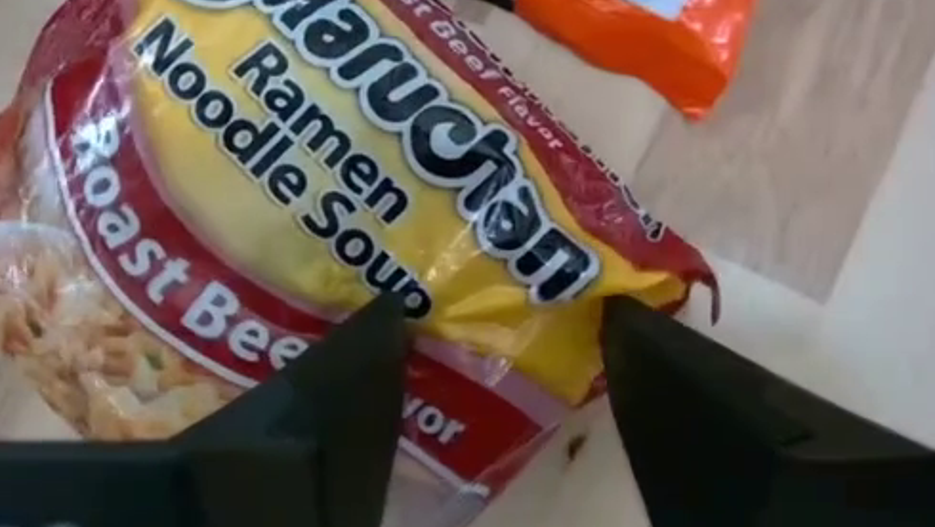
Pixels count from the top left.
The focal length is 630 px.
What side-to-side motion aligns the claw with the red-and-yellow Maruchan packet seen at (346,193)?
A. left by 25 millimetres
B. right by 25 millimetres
A
